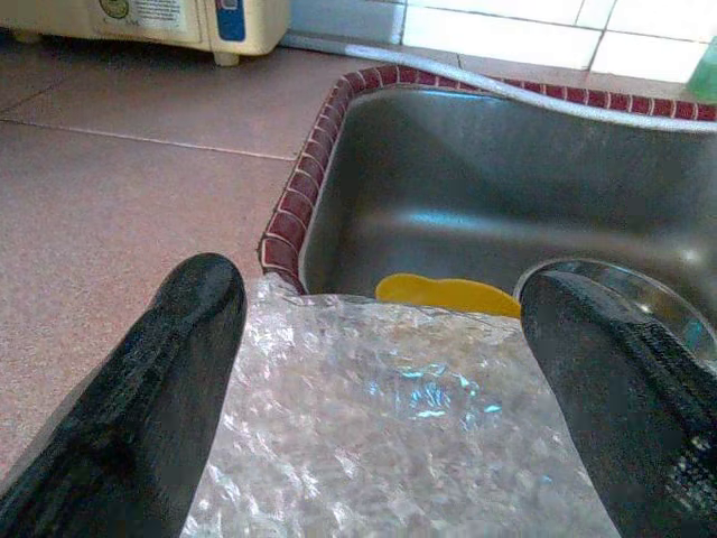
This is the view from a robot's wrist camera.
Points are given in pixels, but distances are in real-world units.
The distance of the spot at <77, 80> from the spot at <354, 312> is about 30.0cm.
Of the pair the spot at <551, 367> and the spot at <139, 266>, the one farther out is the spot at <139, 266>.
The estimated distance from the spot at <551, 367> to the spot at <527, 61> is 44.5cm.
